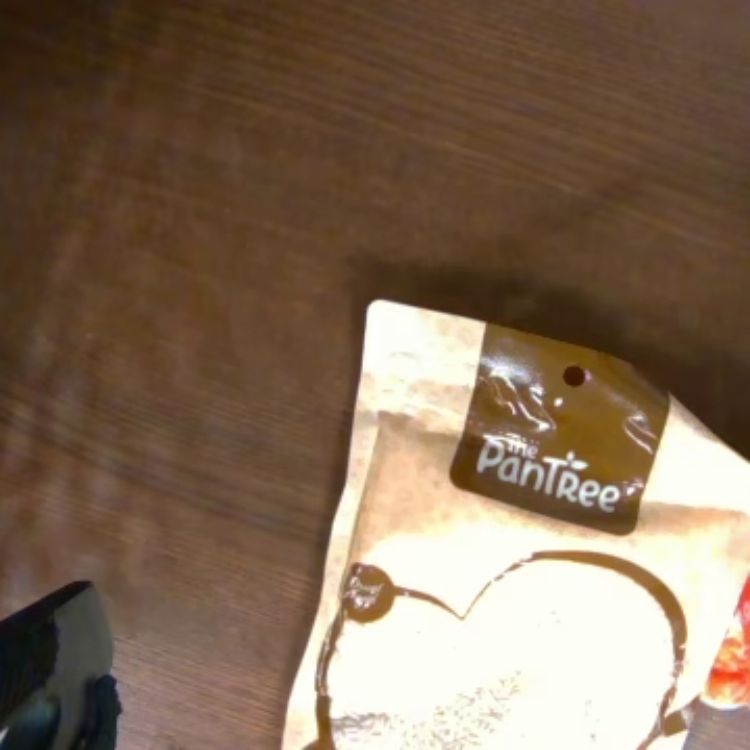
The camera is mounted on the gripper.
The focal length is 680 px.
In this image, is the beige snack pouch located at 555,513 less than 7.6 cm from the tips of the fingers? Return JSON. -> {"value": false}
